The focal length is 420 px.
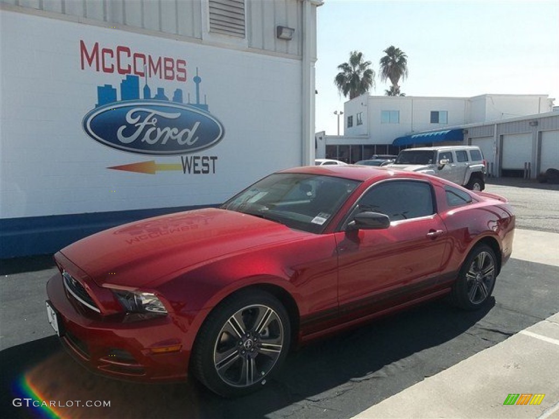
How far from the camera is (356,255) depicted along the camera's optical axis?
3220 millimetres

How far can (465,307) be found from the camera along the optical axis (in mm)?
4268

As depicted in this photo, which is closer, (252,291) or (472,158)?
(252,291)

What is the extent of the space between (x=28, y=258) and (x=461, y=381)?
5.97 m

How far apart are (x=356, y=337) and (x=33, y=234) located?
5.12 meters

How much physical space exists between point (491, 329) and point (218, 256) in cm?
280

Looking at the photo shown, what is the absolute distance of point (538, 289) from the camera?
511 cm

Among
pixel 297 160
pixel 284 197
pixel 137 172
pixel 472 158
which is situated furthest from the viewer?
pixel 472 158

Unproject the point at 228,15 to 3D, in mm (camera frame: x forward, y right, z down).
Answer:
(8056, -973, -3710)

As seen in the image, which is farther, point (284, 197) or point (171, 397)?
point (284, 197)

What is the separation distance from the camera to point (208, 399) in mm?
2721

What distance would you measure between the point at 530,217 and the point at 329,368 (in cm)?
966

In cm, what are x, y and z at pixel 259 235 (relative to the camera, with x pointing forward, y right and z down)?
(305, -15, 19)

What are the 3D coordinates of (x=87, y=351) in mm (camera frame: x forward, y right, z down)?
(2499, -1139, 846)

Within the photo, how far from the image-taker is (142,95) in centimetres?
730

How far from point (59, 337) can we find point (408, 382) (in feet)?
7.94

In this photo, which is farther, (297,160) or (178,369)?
(297,160)

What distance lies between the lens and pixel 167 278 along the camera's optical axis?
250 centimetres

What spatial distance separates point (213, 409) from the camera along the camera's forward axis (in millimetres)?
2621

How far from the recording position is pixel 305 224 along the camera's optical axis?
3.29 m

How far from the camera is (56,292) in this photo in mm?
2993

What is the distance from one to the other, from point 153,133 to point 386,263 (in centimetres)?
541

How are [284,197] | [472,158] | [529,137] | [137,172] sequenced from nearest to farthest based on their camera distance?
[284,197]
[137,172]
[472,158]
[529,137]
